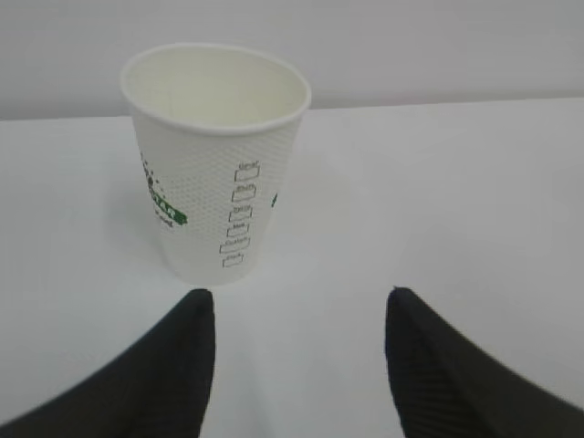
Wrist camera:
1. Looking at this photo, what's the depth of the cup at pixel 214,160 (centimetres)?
About 18.7 cm.
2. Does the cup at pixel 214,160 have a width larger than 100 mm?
Nope.
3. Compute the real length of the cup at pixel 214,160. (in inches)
About 4.6 in.
